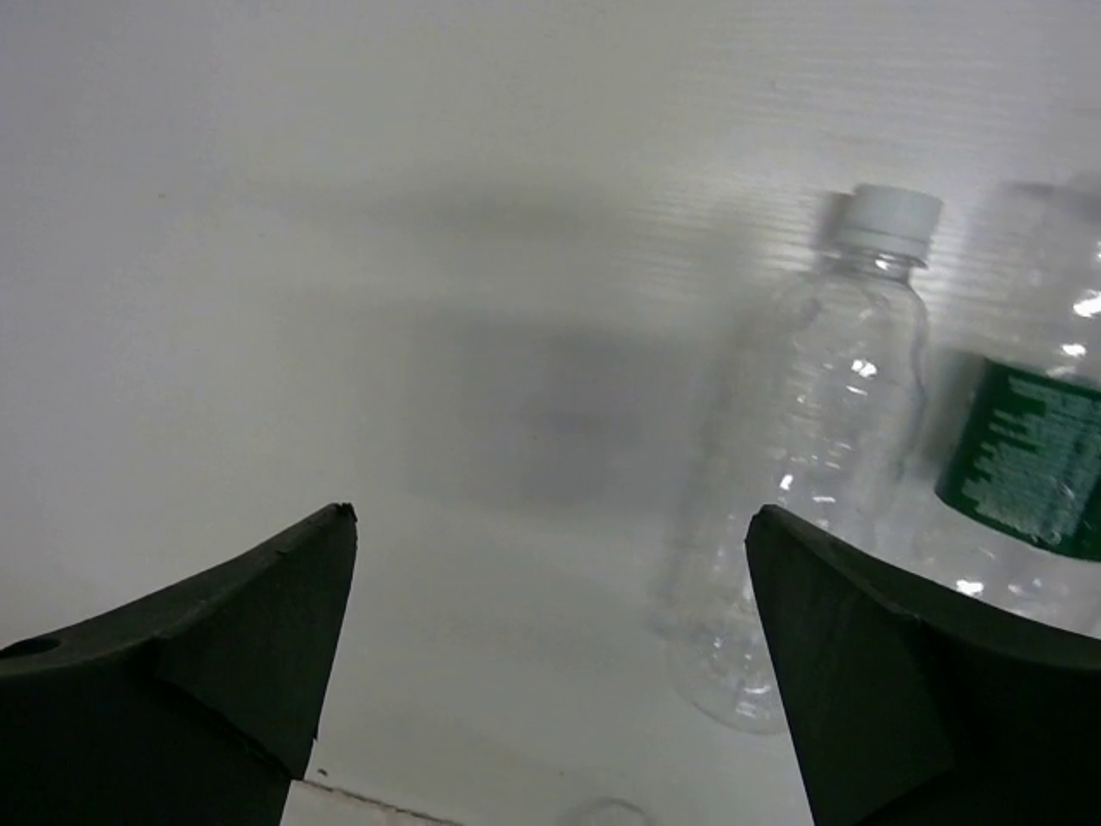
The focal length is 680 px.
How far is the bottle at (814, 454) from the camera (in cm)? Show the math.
Actual span ≈ 8.3 cm
Edge pixels: (707, 416), (894, 483)
Span in pixels = sqrt((894 - 707)^2 + (483 - 416)^2) = 199 px
Depth = focal length * actual span / span in pixels = 680 * 8.3 / 199 = 28.4 cm
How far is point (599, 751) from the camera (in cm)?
35.0
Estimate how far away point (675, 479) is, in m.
0.307
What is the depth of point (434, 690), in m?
0.364
